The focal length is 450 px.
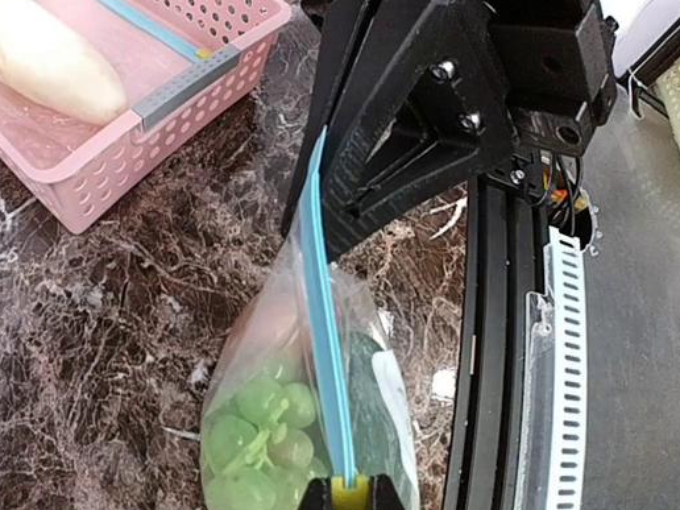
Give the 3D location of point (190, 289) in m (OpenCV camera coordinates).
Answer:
(-0.093, 0.021, 0.272)

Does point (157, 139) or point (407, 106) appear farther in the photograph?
point (157, 139)

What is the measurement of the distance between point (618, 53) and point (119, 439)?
731 mm

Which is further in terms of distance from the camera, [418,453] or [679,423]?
[679,423]

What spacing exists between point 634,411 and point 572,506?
4.39 inches

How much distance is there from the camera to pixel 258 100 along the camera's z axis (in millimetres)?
346

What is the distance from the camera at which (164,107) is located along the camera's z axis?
0.225 m

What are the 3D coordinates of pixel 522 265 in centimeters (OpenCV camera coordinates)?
(15.0, 0.9, 35.2)

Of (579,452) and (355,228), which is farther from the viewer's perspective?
(579,452)

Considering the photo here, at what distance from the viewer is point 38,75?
0.239m

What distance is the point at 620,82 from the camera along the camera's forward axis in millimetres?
556

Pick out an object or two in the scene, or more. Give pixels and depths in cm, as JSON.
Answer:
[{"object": "yellow slider", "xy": [348, 502], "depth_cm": 8.5}, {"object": "teal zipper", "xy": [323, 334], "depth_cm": 10.3}]

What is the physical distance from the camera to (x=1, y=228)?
0.246 meters

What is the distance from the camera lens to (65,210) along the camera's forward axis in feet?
0.737

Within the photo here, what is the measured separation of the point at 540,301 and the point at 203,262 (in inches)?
10.16

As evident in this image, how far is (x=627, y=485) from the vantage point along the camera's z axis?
0.972 feet

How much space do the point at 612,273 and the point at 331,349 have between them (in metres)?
0.386

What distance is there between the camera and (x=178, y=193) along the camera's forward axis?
0.295 meters
